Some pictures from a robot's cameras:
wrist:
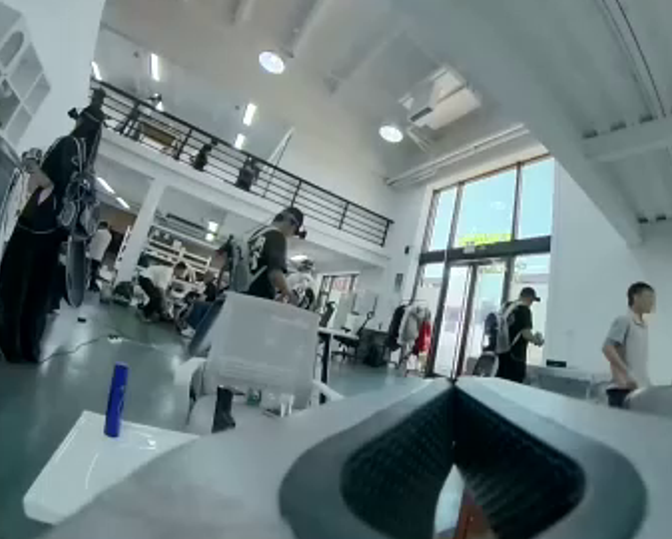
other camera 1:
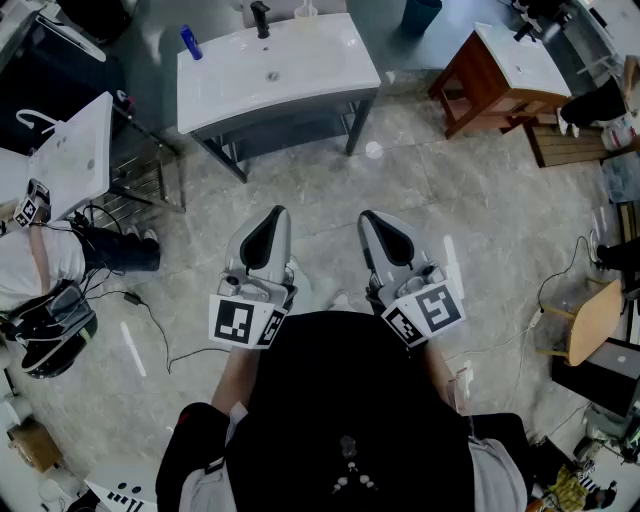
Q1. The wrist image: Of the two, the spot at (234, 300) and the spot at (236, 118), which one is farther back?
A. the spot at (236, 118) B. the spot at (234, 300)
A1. A

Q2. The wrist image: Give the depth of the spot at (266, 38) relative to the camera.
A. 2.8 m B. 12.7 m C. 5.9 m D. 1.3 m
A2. C

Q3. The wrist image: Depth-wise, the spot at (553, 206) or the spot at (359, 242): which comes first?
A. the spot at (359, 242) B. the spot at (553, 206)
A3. B

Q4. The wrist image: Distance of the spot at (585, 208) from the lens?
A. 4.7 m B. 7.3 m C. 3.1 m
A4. C

